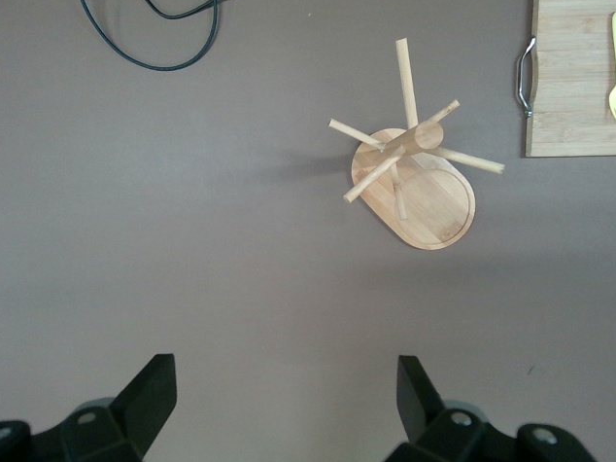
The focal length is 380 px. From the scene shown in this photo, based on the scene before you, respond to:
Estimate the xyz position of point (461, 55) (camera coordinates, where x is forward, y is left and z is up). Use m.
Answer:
(0.579, -0.237, 0.270)

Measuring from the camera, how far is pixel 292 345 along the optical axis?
647 mm

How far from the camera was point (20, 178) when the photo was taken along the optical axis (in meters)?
0.624

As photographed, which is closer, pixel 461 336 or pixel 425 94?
pixel 425 94

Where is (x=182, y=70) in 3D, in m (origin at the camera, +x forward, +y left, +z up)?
(0.596, 0.199, 0.254)

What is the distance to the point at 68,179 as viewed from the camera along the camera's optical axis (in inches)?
24.52

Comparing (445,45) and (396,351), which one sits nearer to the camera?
(445,45)

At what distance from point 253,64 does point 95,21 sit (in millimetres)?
254

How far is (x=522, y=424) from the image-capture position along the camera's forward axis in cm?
65.1

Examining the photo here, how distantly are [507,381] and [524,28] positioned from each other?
0.574m

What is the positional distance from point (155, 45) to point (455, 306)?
2.111 feet

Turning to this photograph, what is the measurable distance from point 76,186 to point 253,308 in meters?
0.358

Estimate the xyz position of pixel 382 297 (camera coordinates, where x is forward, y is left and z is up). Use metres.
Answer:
(0.631, -0.125, -0.111)

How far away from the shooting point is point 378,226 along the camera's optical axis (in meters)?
0.616

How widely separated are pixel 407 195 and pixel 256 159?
249mm

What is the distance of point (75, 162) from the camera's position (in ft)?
2.031

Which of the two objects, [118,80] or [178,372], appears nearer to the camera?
[118,80]

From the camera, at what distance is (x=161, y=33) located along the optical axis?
0.589 meters

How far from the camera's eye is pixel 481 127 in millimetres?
592

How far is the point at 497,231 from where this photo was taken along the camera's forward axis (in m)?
0.611

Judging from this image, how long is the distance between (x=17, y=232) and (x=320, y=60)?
1.900 ft
